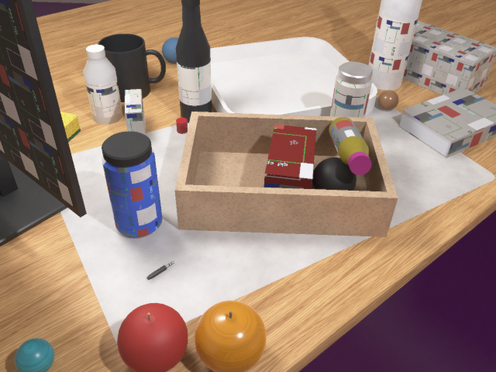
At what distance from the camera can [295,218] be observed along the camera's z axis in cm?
68.8

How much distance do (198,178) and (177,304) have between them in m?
0.244

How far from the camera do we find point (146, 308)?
52.6 centimetres

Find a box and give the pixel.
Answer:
[291, 157]

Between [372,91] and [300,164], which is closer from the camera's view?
[300,164]

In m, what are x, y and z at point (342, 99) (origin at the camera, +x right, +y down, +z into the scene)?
(0.161, -0.148, 0.841)

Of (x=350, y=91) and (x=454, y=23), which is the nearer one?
(x=350, y=91)

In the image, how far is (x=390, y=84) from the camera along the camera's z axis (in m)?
1.031

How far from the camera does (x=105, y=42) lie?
37.85 inches

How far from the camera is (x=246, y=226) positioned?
0.701 m

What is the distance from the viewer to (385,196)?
66.1cm

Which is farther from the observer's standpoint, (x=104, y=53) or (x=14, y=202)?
(x=104, y=53)

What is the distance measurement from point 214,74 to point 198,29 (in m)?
0.248

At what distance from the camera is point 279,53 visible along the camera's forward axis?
3.775 ft

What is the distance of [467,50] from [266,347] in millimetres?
753

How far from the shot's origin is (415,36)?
104.0cm

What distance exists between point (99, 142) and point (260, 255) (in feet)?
1.255

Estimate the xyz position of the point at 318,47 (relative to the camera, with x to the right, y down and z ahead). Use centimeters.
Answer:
(16.4, -32.4, 115.1)
